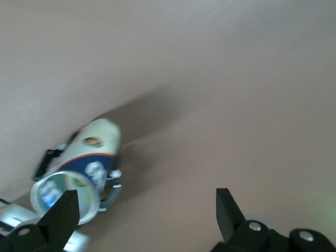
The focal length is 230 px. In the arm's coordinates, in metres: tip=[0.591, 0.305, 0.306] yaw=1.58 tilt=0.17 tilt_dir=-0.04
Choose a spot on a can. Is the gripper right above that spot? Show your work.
Can: pixel (83, 165)
Spot straight below the gripper: (157, 94)
Error right in the image: about -0.095 m
Error up in the image: about -0.054 m
Image right, in the arm's axes = (cos(yaw), sin(yaw)) = (cos(1.58), sin(1.58)) = (-0.009, 1.000)
Image up, in the arm's axes = (-sin(yaw), cos(yaw)) = (-1.000, -0.009)
Move = error right * image right + error up * image up = -0.095 * (-0.009, 1.000) + (-0.054) * (-1.000, -0.009) = (0.055, -0.095) m
Target = tip + move = (0.591, 0.305) + (0.055, -0.095) = (0.646, 0.210) m
Distance to move = sqrt(0.055^2 + (-0.095)^2) = 0.110 m
Lined up (within 0.02 m)? 0.110 >= 0.02, so no
